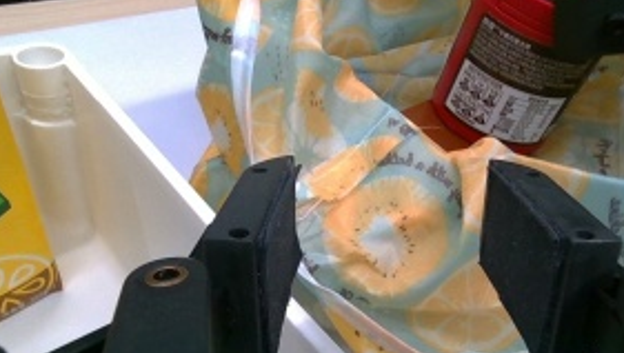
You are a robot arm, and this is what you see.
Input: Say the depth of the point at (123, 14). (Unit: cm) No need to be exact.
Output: It's 43 centimetres away.
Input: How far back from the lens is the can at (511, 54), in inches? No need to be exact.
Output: Depth: 7 inches.
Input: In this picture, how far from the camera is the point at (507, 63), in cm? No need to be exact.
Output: It's 19 centimetres away.
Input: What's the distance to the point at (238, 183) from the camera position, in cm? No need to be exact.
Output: Its depth is about 10 centimetres.
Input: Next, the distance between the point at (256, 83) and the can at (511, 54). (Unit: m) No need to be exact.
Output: About 0.10 metres, straight-line.
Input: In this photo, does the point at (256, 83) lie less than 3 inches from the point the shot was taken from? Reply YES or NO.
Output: NO
